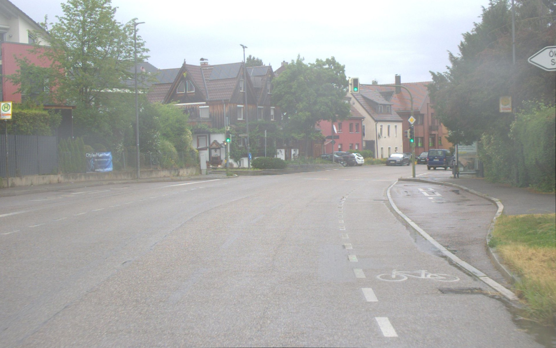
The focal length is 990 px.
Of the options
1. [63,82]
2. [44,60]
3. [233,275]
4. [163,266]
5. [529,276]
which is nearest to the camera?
[529,276]

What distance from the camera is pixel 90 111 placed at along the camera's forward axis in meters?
50.1

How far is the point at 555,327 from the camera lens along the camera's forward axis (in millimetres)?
8801

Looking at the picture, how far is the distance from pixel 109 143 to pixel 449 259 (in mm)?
38160

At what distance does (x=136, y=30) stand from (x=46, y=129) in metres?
13.6

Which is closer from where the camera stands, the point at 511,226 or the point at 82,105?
the point at 511,226

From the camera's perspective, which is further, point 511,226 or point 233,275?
point 511,226

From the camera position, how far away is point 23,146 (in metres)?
39.2

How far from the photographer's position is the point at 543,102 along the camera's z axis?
3656 cm

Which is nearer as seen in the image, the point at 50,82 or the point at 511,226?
the point at 511,226

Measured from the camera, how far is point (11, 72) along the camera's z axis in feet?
207

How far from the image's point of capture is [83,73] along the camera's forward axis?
5173cm

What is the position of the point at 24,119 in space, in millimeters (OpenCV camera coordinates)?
(-10066, -2040, 39627)

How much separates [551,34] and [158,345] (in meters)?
35.9

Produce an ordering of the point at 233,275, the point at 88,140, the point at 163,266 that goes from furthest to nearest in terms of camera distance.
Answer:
the point at 88,140
the point at 163,266
the point at 233,275

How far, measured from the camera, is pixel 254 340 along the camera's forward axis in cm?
842

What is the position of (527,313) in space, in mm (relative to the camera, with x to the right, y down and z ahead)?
(2549, 1434, 10062)

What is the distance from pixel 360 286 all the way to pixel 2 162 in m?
27.7

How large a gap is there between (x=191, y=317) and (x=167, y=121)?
4942cm

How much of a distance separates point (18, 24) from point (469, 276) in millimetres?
56549

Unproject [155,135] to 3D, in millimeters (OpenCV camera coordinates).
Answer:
(-7111, -2055, 58208)

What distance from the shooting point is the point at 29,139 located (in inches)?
1577

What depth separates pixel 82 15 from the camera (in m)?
54.0
